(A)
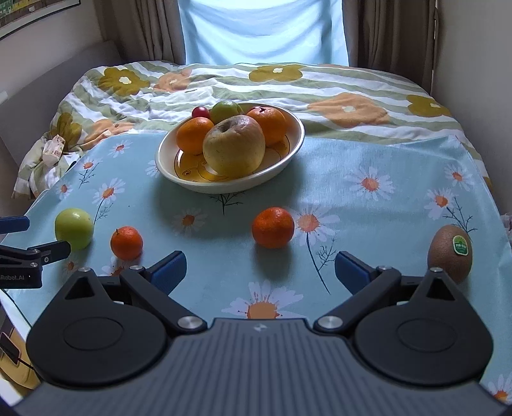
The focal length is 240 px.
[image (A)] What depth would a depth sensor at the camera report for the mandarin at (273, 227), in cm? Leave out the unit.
20.9
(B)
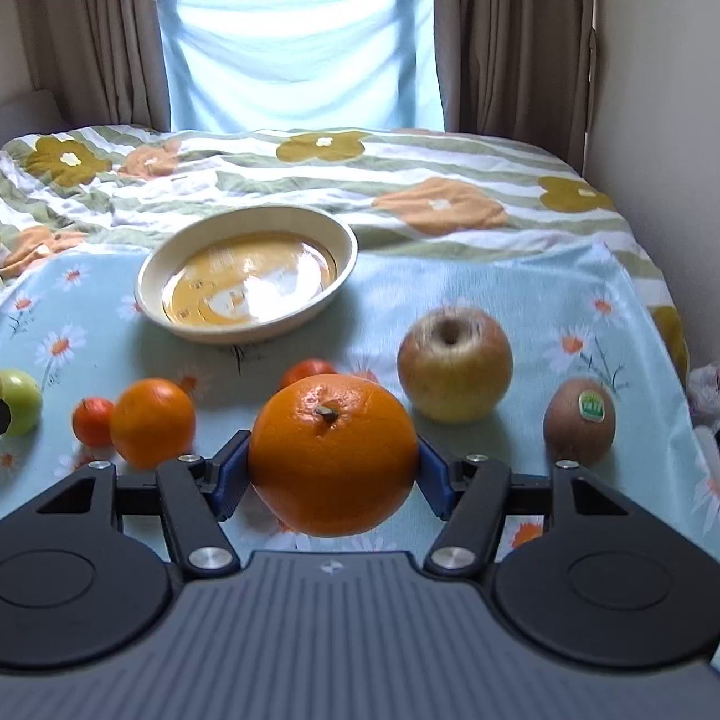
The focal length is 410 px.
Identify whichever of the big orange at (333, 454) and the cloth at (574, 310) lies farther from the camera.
cloth
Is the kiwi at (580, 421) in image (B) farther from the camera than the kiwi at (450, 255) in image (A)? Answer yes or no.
yes
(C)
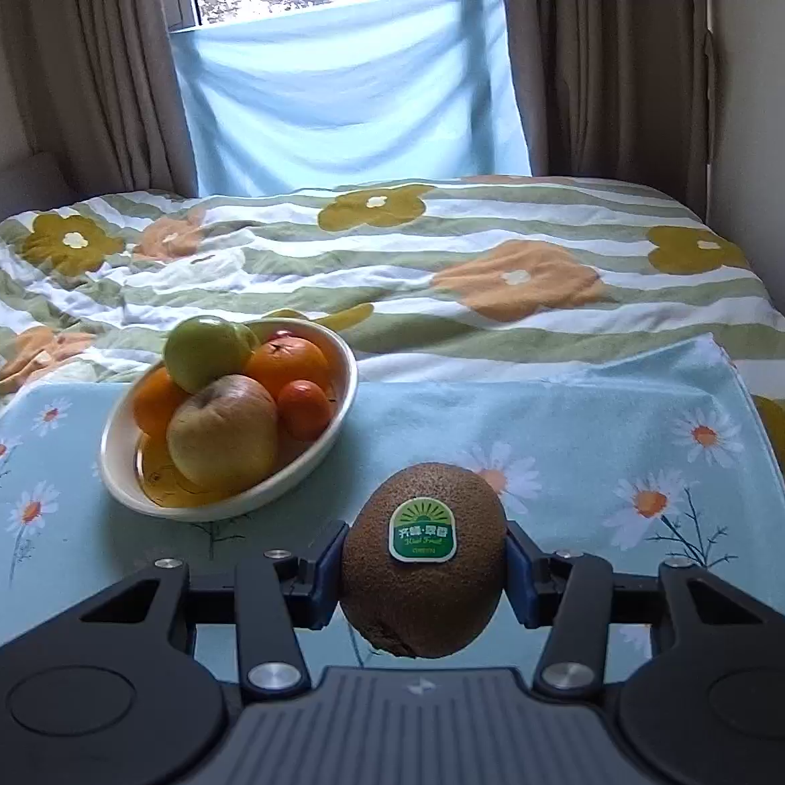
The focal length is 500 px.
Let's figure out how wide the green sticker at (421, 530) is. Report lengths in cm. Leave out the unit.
1.7
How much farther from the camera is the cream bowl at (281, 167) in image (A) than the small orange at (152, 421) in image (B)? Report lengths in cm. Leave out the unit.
3.4
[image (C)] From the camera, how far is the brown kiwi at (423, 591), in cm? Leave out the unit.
11.1
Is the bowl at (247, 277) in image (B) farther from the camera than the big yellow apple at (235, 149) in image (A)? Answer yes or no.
yes
